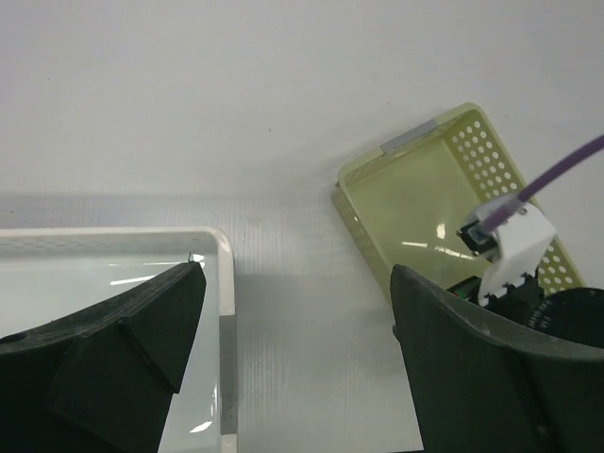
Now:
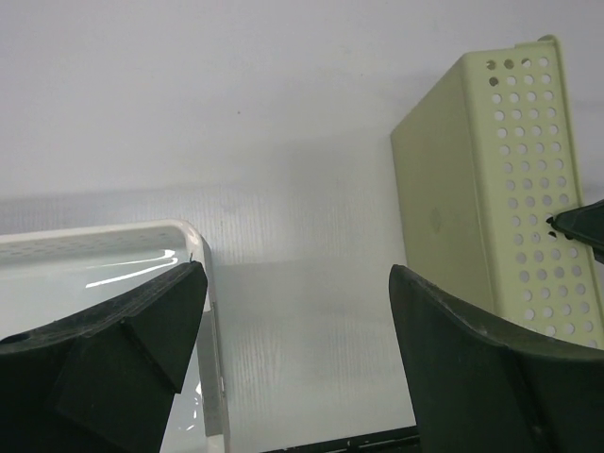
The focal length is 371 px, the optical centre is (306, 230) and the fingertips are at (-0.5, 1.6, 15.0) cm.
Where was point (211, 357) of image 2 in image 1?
[231, 359]
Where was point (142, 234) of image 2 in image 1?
[174, 238]
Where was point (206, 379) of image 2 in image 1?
[225, 380]
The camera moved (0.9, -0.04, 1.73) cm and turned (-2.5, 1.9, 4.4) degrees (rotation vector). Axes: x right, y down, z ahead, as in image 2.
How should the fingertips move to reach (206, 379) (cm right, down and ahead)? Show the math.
In image 1: (225, 380)
Lens distortion: small
With the camera's turn undone = (225, 380) rotated by (2.5, -1.9, -4.4) degrees = (225, 369)
Disparity in x = 225 - 206 = 19 px
Pixels from centre = 225 - 306 = -81 px
Depth = (focal length · move right - pixels from centre · move ahead) / disparity = (371 · 0.9 - (-81) · 1.73) / 19 = (333.9 - (-140.13)) / 19 = 474.03 / 19 = 24.9 cm
Right of the camera = (x - centre x) · depth / focal length = (206 - 306) · 24.9 / 371 = -6.7 cm
Down from the camera = (y - centre y) · depth / focal length = (379 - 230) · 24.9 / 371 = 10.0 cm
Offset = (right, down, depth) - fingertips = (-6.7, 10.0, 24.9) - (-0.5, 1.6, 15.0) = (-6.2, 8.4, 9.9) cm
Is that point where the fingertips would close? no
